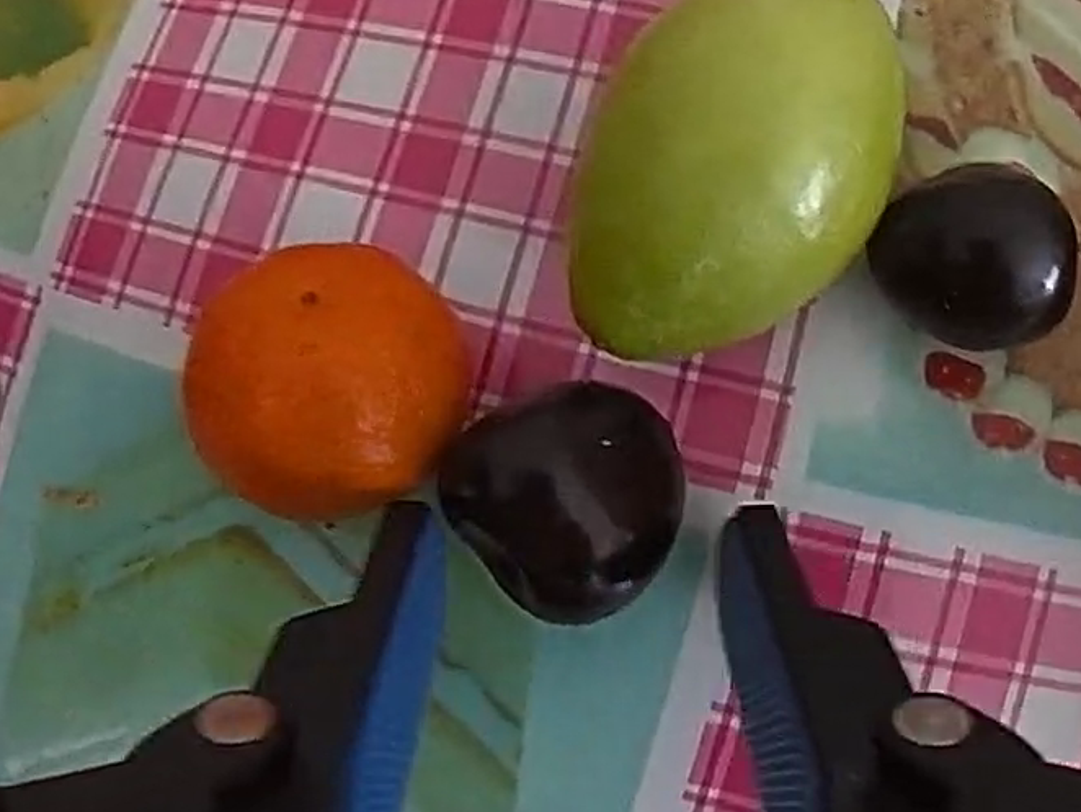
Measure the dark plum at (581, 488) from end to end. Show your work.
True span: about 2.8 cm
Edges: (484, 564), (667, 421)
Span in pixels = sqrt((667 - 484)^2 + (564 - 421)^2) = 232 px
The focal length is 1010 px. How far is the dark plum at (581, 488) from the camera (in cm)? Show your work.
Distance = focal length * true span / span in pixels = 1010 * 2.8 / 232 = 12.2 cm
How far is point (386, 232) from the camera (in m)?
0.151
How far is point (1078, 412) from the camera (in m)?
0.129
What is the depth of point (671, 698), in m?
0.127
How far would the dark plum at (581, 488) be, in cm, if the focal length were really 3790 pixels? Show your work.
Distance = focal length * true span / span in pixels = 3790 * 2.8 / 232 = 45.7 cm
